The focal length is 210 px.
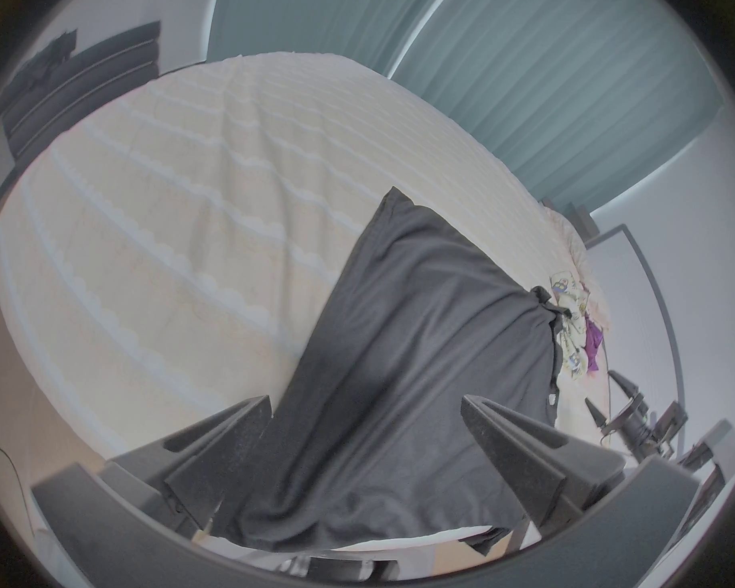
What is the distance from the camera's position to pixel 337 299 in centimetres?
18.7

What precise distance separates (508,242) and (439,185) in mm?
231

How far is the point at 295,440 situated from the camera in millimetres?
126

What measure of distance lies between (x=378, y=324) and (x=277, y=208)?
159mm

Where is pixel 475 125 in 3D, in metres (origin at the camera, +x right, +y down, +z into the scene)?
(0.706, -1.102, 1.037)

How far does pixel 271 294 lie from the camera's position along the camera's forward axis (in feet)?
0.554

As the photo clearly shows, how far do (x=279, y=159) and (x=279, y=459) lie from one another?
1.046 ft

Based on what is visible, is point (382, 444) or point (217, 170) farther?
point (217, 170)

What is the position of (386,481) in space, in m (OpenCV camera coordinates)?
(0.017, 0.163, 0.141)

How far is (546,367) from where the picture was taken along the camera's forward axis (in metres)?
0.326

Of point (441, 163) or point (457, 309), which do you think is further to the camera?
point (441, 163)

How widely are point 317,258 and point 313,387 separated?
11.9 centimetres

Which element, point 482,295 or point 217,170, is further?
point 482,295

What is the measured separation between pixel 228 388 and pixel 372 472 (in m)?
0.134

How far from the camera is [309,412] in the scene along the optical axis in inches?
5.42

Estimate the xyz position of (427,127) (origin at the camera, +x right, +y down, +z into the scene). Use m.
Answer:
(0.194, -0.540, 0.554)

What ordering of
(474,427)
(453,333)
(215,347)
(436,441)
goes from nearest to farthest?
1. (474,427)
2. (215,347)
3. (436,441)
4. (453,333)

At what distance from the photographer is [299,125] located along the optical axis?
0.912 ft

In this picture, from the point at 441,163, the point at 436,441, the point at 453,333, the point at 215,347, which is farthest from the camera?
the point at 441,163

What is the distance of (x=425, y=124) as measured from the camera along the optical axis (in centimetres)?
57.2

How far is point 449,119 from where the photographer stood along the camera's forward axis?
2.715ft

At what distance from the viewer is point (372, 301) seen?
0.204 m

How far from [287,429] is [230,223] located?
0.188m
